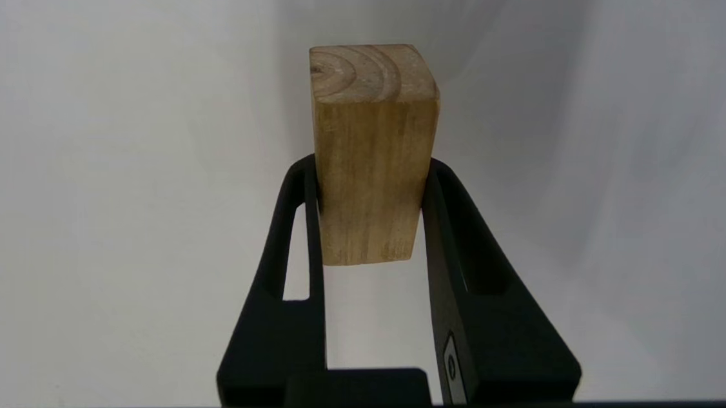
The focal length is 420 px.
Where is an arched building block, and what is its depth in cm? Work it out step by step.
Position in the image: (372, 142)
Opposite edges: (315, 157), (432, 150)
Apparent size = sqrt((432 - 315)**2 + (157 - 150)**2) = 117 px
Actual size ~ 2.9 cm
Distance from the camera = focal length * actual size / apparent size = 420 * 2.9 / 117 = 10.4 cm
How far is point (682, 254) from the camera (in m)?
0.161
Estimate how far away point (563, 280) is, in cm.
17.6
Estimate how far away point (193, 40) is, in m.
0.130
